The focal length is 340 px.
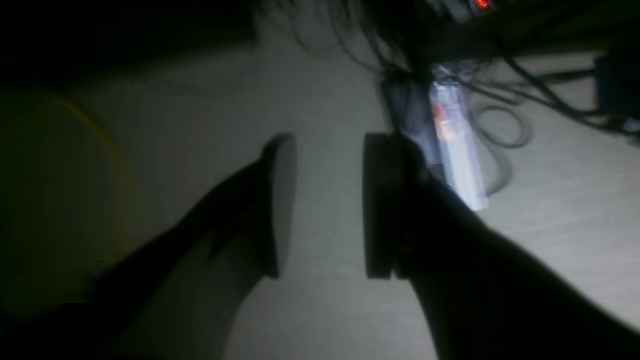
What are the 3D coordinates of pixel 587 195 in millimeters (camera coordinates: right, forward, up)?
(185, 221, -11)

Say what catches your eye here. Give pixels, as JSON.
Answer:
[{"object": "floor", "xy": [329, 218]}]

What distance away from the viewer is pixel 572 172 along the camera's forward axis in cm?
21.9

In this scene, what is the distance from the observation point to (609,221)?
22.3 cm

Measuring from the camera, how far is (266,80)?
0.227 meters

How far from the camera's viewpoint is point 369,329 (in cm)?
25.9

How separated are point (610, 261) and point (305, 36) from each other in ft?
0.869

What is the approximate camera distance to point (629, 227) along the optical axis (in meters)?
0.222

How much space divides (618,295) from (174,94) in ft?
1.140

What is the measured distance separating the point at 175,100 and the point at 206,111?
2.2 cm

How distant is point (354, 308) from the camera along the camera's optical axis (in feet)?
0.839

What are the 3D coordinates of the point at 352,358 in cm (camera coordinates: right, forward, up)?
(2.6, 26.6, -14.0)

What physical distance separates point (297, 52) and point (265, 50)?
0.021 m

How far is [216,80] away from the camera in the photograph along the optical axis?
9.05 inches

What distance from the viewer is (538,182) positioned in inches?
8.78
